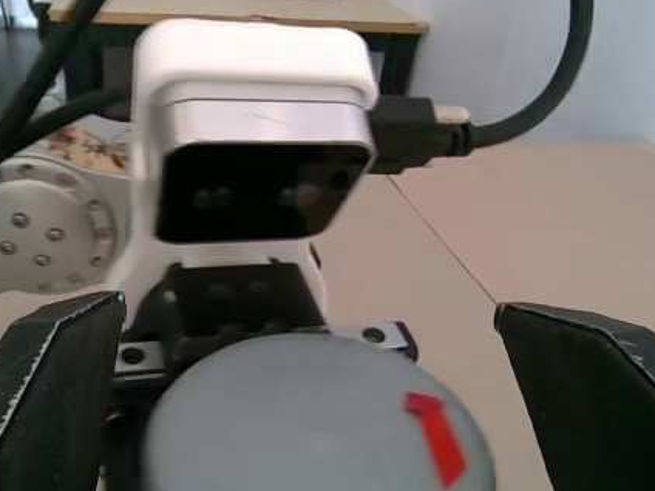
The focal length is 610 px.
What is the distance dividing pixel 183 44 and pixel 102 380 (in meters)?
0.060

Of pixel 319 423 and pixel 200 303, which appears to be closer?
pixel 319 423

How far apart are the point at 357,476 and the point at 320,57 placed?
0.075m

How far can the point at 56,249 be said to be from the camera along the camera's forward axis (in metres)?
0.201

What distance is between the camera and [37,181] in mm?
189

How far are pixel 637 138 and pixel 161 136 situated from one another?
84.9cm

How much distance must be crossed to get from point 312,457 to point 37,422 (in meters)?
0.036

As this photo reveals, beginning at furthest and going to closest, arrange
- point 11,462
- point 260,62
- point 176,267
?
point 176,267 > point 260,62 > point 11,462

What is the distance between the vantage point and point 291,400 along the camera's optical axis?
90mm

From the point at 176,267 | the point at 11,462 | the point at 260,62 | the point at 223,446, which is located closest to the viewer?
the point at 11,462

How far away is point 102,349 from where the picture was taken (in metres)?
0.090

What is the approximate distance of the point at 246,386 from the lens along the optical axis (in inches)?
3.61

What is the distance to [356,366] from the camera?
0.321 ft

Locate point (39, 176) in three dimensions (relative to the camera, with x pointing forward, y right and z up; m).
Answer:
(0.189, -0.093, 0.022)

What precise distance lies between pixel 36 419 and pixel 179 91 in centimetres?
6.3

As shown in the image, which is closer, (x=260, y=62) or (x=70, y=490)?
(x=70, y=490)

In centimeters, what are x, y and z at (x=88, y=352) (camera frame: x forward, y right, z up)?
(8.3, -3.4, -1.5)

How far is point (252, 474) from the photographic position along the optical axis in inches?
3.13

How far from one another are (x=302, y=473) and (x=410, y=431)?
1.7 cm

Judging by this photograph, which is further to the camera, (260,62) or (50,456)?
(260,62)

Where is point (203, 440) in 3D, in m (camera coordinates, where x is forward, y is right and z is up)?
(0.083, -0.017, -0.027)

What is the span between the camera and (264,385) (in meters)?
0.092

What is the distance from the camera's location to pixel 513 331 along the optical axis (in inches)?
4.04
